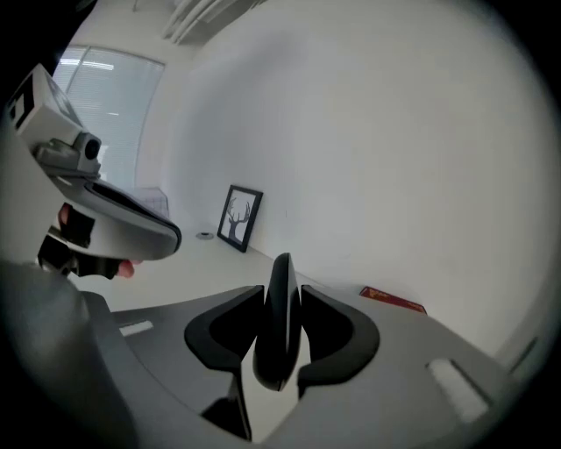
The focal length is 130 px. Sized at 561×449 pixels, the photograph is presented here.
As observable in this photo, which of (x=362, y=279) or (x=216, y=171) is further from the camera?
(x=216, y=171)

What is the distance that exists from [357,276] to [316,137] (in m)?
0.372

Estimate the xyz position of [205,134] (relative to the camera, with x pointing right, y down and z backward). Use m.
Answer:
(-0.402, -0.464, -0.563)

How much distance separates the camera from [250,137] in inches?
16.30

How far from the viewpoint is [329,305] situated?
0.067 m

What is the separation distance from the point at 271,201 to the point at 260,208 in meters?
0.047

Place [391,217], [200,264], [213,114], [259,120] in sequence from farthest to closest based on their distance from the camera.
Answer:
1. [213,114]
2. [259,120]
3. [200,264]
4. [391,217]

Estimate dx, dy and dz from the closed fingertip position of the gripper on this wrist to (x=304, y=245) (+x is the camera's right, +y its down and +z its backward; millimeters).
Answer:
(69, 9, -253)

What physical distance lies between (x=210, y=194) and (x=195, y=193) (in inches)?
6.97

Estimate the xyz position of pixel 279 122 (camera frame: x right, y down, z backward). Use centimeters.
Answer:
(-0.9, -30.9, -35.1)

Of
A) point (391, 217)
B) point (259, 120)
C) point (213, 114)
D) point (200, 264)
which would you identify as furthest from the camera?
point (213, 114)

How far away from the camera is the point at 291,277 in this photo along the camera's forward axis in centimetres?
10.5

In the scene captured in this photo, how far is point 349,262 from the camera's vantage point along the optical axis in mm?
302

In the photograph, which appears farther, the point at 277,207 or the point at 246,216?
the point at 246,216

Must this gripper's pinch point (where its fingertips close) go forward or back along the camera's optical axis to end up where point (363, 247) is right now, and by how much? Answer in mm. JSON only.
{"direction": "forward", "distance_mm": 175}

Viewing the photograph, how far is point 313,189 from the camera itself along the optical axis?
329 millimetres

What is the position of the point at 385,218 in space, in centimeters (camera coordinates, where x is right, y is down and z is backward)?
(22.9, -0.9, -25.0)

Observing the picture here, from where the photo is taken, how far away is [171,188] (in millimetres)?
876

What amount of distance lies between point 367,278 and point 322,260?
125 mm

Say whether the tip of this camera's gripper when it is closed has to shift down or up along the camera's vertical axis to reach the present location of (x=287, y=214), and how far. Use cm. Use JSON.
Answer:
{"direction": "up", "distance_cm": 7.7}

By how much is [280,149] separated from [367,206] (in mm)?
283

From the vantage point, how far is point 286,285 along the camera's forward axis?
9.7 centimetres

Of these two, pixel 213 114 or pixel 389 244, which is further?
pixel 213 114

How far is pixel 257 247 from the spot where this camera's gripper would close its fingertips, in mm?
354

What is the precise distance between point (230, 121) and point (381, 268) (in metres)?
0.729

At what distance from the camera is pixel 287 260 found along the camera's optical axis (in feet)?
0.375

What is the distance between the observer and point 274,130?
0.362m
